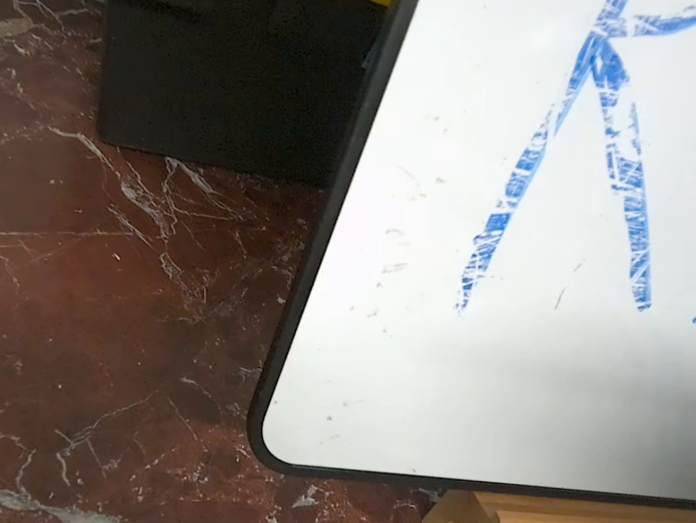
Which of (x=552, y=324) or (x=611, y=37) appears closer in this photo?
(x=611, y=37)

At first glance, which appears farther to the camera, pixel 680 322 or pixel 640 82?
pixel 680 322

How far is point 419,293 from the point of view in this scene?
0.190 m

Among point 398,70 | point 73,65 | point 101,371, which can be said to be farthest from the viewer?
point 73,65

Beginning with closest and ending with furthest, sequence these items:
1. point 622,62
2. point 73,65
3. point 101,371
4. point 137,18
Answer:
point 622,62
point 101,371
point 137,18
point 73,65

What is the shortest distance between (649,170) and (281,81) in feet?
0.619

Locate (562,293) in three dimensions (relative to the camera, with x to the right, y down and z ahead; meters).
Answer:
(0.073, 0.013, 0.213)

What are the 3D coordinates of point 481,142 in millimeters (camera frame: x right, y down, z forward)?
(36, -31, 174)

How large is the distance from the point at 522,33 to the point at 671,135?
0.066 meters

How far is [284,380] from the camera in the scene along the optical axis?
0.608 feet

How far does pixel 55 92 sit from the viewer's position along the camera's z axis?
0.330 metres

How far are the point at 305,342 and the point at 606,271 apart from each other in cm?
11.0

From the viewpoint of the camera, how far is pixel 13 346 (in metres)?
0.224

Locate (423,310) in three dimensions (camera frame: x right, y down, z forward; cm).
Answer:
(2.4, 1.7, 19.3)

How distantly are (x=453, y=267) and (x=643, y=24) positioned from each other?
7.8 centimetres

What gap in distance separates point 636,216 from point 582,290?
28 mm

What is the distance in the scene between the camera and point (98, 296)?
0.860 ft

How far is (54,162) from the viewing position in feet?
0.976

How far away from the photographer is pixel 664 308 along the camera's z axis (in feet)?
0.767

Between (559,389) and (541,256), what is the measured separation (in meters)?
0.064

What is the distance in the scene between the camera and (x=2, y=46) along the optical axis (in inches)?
13.00

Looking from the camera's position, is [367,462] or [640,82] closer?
[640,82]

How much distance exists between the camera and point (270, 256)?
1.115 feet
